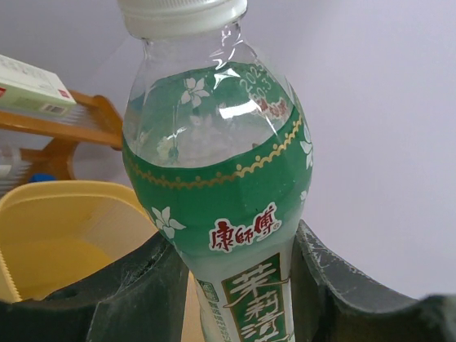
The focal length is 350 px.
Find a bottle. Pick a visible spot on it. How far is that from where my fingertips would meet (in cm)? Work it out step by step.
Where the fingertips would meet: pixel (241, 225), depth: about 14.8 cm
Bottle: pixel (219, 150), depth: about 8.2 cm
Ahead = object depth - fingertip depth = 8.2 - 14.8 = -6.6 cm
Right of the fingertips: about -0.2 cm
Down from the fingertips: about -2.8 cm
Total distance = sqrt(ahead^2 + right^2 + down^2) = sqrt((-6.6)^2 + (-0.2)^2 + (-2.8)^2) = 7.2 cm
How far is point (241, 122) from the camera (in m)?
0.083
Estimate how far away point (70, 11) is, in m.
0.540
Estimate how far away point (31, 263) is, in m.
0.428
